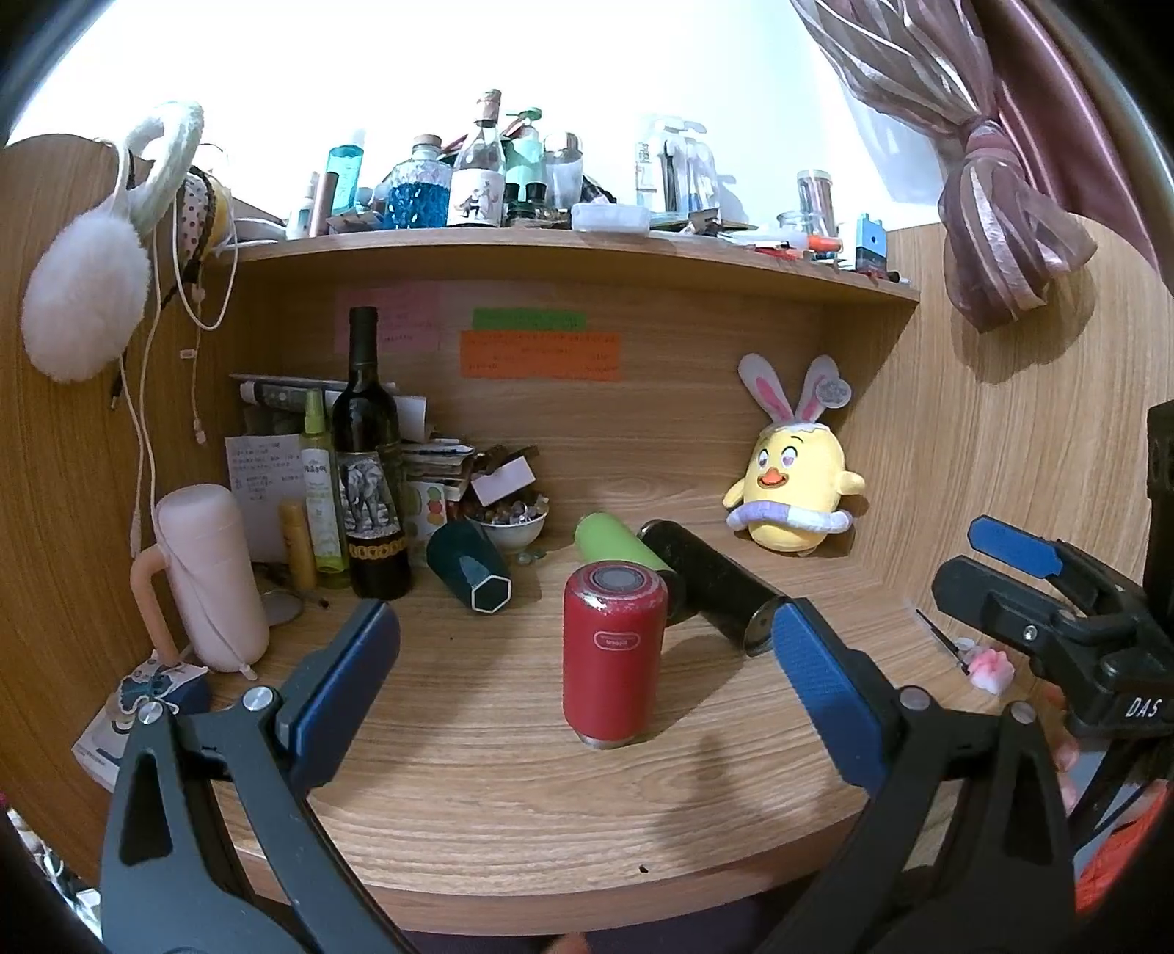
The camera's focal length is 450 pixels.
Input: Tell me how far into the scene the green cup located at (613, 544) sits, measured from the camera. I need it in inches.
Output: 18.6
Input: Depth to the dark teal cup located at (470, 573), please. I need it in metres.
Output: 0.418
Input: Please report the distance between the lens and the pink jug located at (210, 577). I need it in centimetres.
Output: 25.3
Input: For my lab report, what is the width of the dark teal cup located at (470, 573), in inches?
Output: 2.5
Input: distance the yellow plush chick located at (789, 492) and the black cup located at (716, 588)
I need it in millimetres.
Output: 209
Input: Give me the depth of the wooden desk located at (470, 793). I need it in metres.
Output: 0.227
